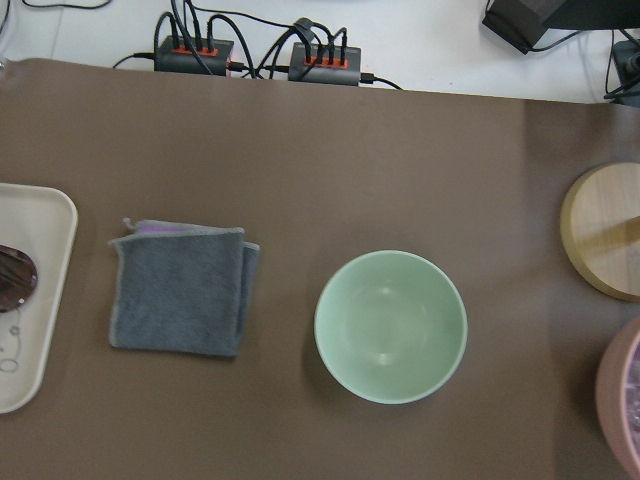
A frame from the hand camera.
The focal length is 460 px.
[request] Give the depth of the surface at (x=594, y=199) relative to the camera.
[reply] Around 48.6 centimetres.
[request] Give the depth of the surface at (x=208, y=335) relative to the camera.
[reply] Around 44.6 centimetres.
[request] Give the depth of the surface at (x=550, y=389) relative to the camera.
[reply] Around 45.5 centimetres.
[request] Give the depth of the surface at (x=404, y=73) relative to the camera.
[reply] Around 63.5 centimetres.
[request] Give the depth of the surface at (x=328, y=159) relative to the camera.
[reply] Around 49.8 centimetres.
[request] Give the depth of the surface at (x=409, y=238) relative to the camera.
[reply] Around 48.3 centimetres.
